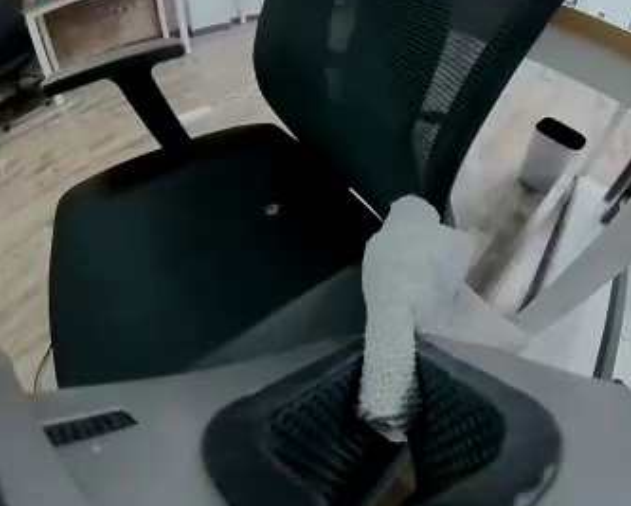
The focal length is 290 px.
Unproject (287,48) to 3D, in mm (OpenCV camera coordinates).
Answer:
(-57, -291, 358)

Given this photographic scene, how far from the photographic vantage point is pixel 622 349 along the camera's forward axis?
0.388 meters

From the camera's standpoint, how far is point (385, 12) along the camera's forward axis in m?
0.200

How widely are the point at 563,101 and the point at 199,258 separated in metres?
2.609

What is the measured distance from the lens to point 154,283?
35.3cm

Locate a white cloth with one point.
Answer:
(398, 313)

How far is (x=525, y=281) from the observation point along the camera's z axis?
0.761m

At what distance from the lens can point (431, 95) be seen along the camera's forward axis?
0.192 m

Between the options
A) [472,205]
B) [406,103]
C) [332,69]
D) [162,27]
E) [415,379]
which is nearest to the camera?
[415,379]

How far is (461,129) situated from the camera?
177 mm

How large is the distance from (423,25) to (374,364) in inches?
9.57

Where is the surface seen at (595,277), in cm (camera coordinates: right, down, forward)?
(40.4, 6.0, 29.9)

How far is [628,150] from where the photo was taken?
1120 mm

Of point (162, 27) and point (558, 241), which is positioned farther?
point (162, 27)

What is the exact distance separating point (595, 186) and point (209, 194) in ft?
4.829

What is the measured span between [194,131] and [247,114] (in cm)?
28.2

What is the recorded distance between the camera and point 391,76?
222 millimetres

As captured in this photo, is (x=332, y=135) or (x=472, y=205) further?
(x=472, y=205)
